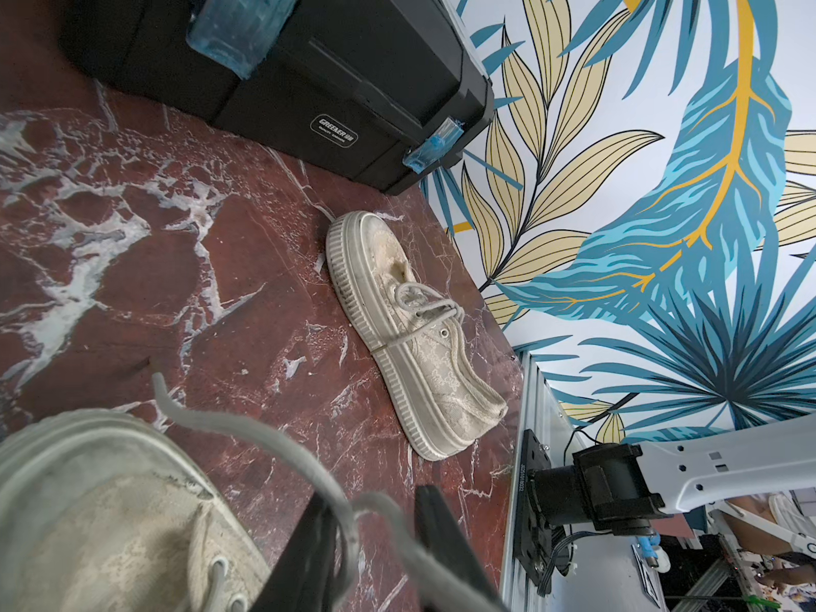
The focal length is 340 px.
(1) When the black toolbox at (371,69) is moved to the shoe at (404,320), is the motion up or down in the image?
[a] up
[b] down
Solution: [b]
(2) With an aperture of 20 centimetres, is the gripper wide enough for the shoe?
[a] Yes
[b] No
Solution: [a]
